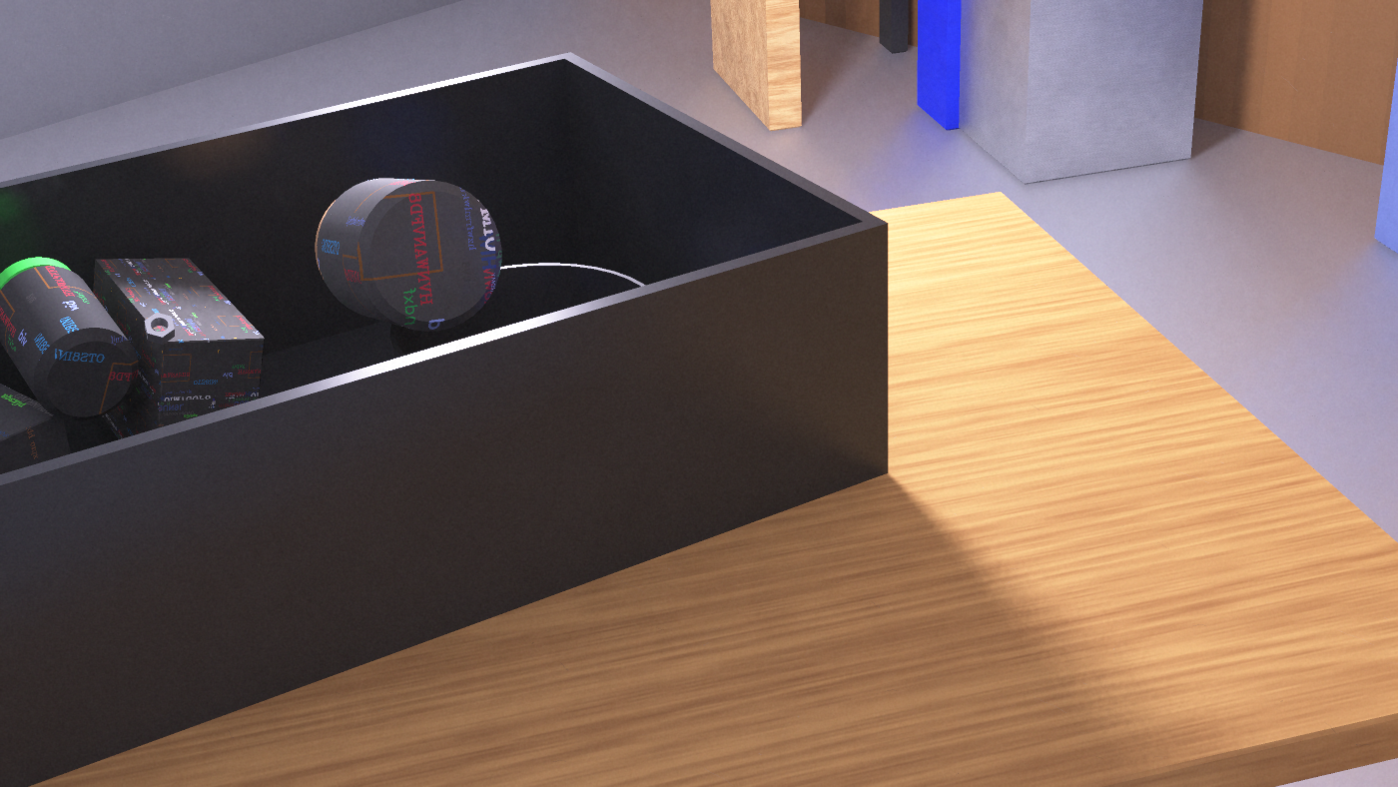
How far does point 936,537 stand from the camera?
114.5 centimetres

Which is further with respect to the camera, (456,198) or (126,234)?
(126,234)

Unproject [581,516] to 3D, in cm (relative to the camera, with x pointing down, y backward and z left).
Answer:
(7.0, -109.9, 6.7)

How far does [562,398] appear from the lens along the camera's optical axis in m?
1.060

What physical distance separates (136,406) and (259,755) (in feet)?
1.040

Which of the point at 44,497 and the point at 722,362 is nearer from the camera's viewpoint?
the point at 44,497

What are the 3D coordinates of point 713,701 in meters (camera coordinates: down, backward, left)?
(0.162, -1.016, -0.008)

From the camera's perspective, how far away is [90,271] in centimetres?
130.1

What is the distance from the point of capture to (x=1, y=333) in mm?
1188

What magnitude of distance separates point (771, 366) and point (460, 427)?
19.8 cm

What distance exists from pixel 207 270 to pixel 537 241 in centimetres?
25.7

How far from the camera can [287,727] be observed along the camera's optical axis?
3.324ft

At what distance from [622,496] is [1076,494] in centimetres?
28.3

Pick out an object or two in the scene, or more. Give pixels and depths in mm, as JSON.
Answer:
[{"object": "nut", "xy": [156, 322], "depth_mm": 1169}]

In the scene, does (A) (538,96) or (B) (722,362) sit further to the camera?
(A) (538,96)

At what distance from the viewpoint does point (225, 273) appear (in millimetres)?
1352

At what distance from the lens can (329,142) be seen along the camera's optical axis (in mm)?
1355

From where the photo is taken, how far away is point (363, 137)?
136.7 cm
